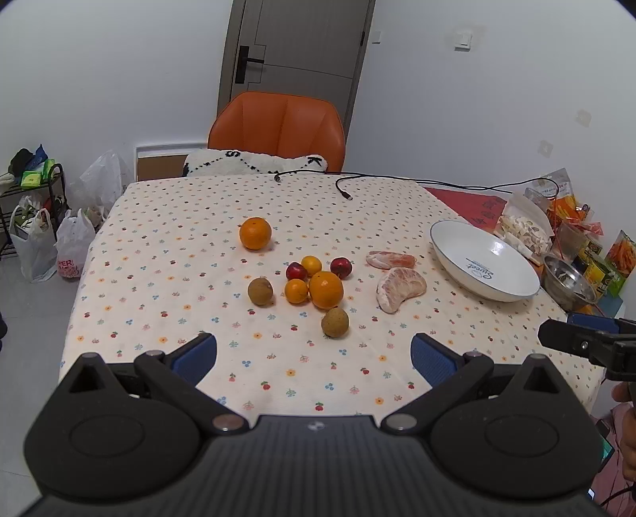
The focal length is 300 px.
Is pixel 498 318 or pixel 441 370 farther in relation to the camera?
pixel 498 318

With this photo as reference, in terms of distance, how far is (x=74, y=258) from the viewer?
3.588 feet

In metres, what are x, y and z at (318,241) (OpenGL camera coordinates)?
(0.003, 0.034, -0.426)

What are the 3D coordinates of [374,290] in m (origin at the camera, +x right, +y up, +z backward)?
(0.071, -0.031, -0.357)

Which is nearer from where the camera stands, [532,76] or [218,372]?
[218,372]

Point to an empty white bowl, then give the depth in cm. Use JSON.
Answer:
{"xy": [483, 259], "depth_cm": 46.8}

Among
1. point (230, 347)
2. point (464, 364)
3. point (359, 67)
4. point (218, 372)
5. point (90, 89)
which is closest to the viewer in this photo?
point (464, 364)

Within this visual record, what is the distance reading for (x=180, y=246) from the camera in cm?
36.1

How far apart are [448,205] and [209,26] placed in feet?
5.18

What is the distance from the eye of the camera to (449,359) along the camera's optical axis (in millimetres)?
101

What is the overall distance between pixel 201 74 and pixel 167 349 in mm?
1687

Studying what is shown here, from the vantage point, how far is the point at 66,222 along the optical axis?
3.481ft

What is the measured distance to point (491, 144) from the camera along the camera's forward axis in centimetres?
96.7

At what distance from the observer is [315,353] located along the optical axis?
26.5 centimetres

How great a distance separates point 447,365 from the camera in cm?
10.1

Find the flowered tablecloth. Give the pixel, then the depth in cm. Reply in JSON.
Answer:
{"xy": [167, 255], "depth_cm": 34.2}

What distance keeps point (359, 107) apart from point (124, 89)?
58.21 inches

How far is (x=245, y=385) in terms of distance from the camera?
0.22 meters

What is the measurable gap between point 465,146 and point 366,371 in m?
1.20

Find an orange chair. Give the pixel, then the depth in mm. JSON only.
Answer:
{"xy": [278, 127], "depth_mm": 993}
